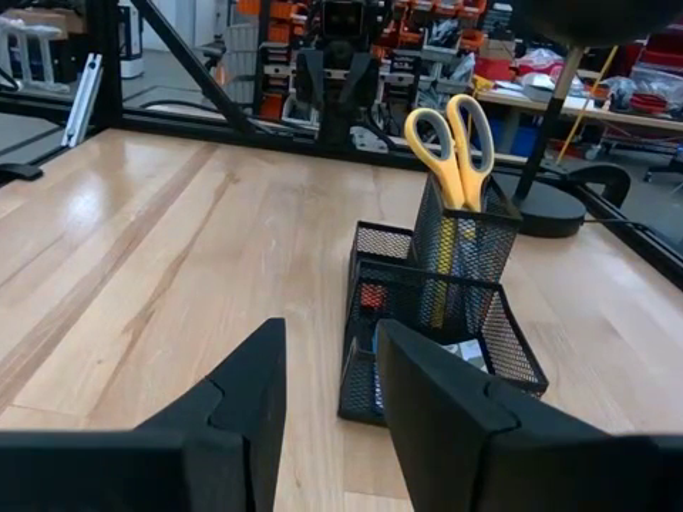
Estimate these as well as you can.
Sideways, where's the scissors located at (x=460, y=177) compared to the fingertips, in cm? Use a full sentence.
Lining my fingers up with the scissors located at (x=460, y=177) takes a sideways move of 11.2 cm right.
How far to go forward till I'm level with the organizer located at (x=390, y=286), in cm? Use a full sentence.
The approach-axis offset between the TCP and the organizer located at (x=390, y=286) is 21.0 cm.
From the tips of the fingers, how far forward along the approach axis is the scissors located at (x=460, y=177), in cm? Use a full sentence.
The forward offset of the scissors located at (x=460, y=177) from the gripper's fingertips along the gripper's axis is 22.4 cm.
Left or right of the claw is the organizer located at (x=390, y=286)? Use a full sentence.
For alignment with the organizer located at (x=390, y=286), the direction of travel is right.
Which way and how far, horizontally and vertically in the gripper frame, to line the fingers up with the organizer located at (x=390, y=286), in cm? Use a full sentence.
Aligning the claw with the organizer located at (x=390, y=286) in the gripper's frame takes 6.7 cm right and 8.2 cm down.
